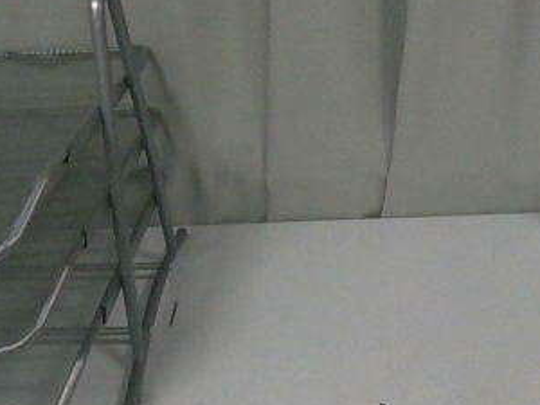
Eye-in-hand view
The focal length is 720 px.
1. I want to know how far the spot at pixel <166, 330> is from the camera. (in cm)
57.0
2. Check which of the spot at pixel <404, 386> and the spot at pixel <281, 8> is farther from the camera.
spot at pixel <281, 8>
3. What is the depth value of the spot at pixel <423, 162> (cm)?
69.5
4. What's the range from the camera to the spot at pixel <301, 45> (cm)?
64.3
